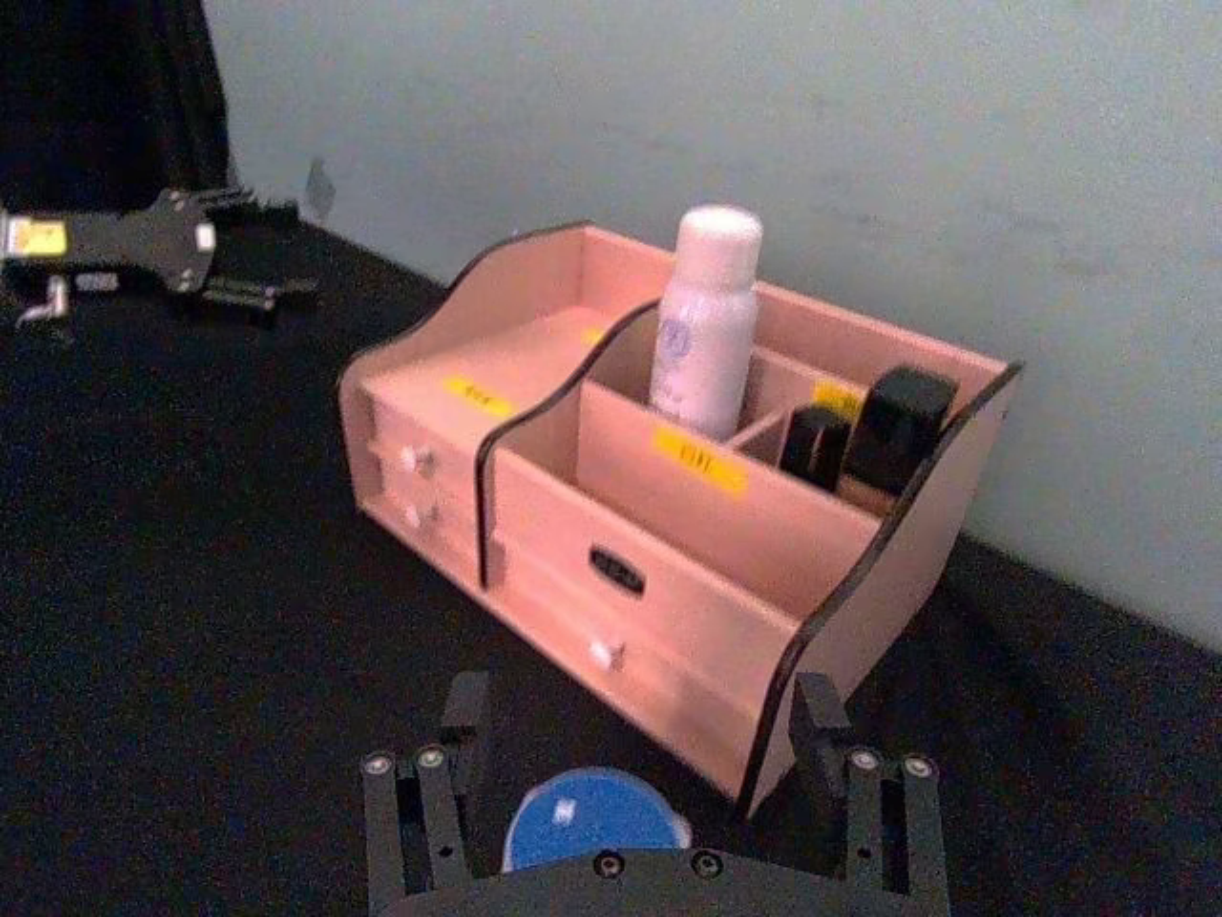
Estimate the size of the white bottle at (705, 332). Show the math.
True size ≈ 9.7 cm
Edge pixels: (691, 426), (724, 207)
Size in pixels = sqrt((724 - 691)^2 + (426 - 207)^2) = 221 px
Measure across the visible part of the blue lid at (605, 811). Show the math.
True size ≈ 4.8 cm
Edge pixels: (512, 824), (665, 804)
Size in pixels = sqrt((665 - 512)^2 + (824 - 804)^2) = 154 px
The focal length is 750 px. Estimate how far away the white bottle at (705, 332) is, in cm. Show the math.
Distance = focal length * true size / size in pixels = 750 * 9.7 / 221 = 32.9 cm
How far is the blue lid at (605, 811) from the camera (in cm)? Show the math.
Distance = focal length * true size / size in pixels = 750 * 4.8 / 154 = 23.4 cm
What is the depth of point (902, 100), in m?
0.407
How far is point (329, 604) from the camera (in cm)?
37.8
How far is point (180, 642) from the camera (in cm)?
35.2
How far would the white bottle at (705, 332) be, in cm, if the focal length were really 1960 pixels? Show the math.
Distance = focal length * true size / size in pixels = 1960 * 9.7 / 221 = 86.0 cm
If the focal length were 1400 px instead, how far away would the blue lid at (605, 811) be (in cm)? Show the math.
Distance = focal length * true size / size in pixels = 1400 * 4.8 / 154 = 43.6 cm
